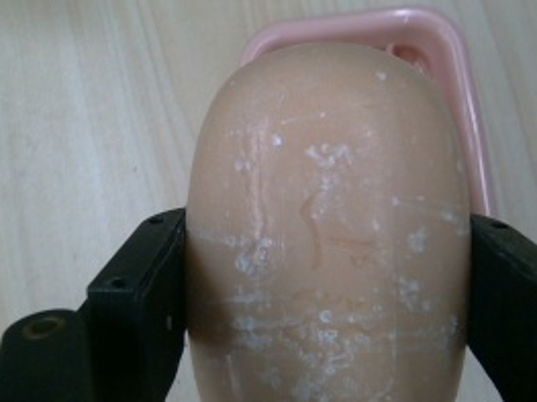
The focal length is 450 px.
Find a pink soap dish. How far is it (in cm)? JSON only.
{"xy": [411, 31], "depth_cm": 16.3}
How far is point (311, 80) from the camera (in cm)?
8.0
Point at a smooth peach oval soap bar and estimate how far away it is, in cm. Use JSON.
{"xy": [327, 256], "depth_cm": 7.4}
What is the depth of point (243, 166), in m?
0.08
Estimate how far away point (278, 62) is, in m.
0.08
